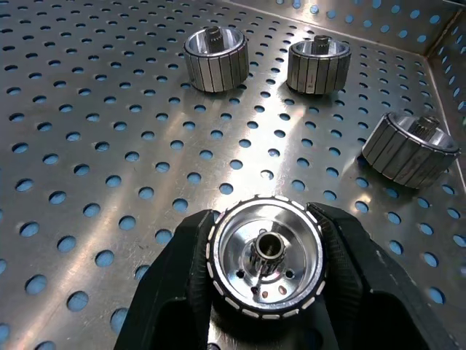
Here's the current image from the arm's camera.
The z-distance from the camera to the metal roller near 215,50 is 7 inches.
